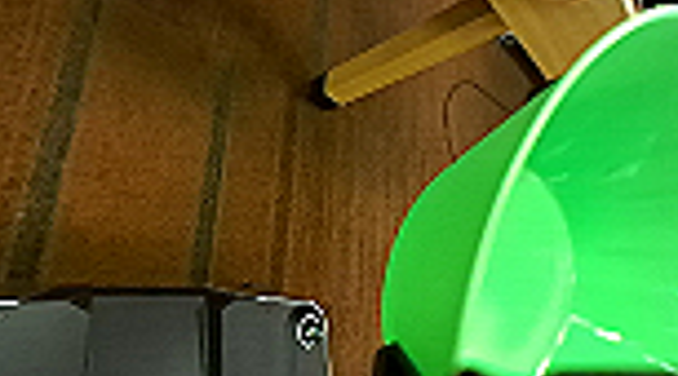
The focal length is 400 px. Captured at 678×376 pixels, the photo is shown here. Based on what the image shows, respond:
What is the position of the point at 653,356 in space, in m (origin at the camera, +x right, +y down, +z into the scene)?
(0.134, 0.072, 0.171)

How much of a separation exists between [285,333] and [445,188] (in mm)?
637

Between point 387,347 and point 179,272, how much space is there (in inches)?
33.56

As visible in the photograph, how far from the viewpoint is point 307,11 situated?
4.250 ft

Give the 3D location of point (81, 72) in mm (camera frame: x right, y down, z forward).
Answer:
(-512, -230, 799)

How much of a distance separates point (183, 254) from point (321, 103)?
2.014ft

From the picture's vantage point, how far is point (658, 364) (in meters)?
0.17

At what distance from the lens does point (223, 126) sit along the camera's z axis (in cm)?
101.5

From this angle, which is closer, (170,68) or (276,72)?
(170,68)

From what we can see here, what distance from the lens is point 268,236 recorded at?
1.07 metres

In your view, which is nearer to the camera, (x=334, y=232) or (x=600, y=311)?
(x=600, y=311)

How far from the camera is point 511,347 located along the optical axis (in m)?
0.18

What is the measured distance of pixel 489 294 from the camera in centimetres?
17.6

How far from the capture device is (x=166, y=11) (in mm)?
948

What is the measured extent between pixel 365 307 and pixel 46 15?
1.10 metres

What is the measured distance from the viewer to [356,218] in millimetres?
1326

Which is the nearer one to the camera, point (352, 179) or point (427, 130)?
point (352, 179)

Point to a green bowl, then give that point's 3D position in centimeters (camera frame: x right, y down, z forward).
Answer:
(587,205), at (11.1, 0.8, 18.1)
